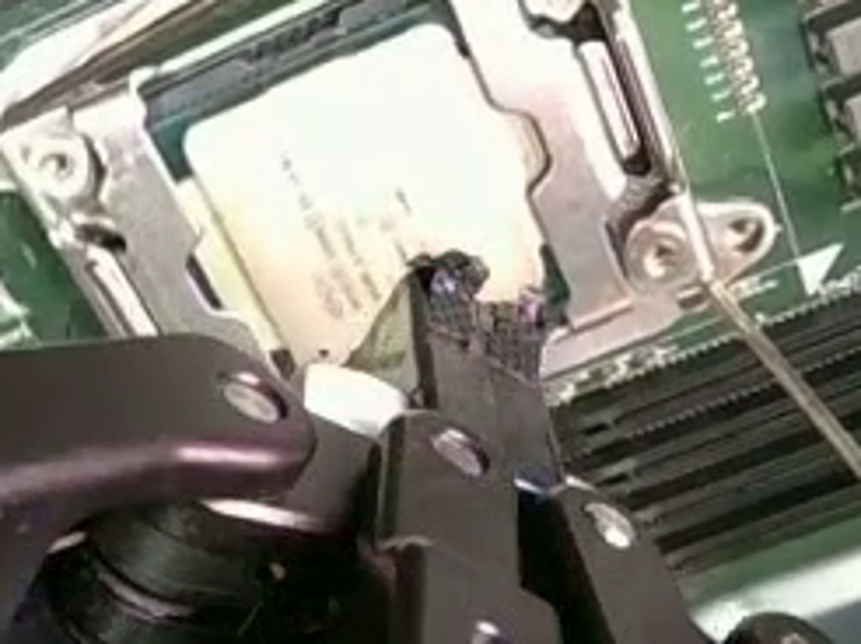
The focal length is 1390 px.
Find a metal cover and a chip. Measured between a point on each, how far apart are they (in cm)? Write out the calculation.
Metal cover: pixel (603, 85), depth ~ 18.2 cm
Chip: pixel (344, 190), depth ~ 18.6 cm
Gap in the image plane ~ 3.6 cm
Depth gap = 18.6 - 18.2 = 0.4 cm
Straight-line distance = sqrt(gap in the image plane**2 + depth gap**2) = sqrt(3.6**2 + 0.4**2) = 3.6 cm
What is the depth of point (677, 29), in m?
0.183
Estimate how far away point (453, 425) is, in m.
0.130
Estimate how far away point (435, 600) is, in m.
0.096
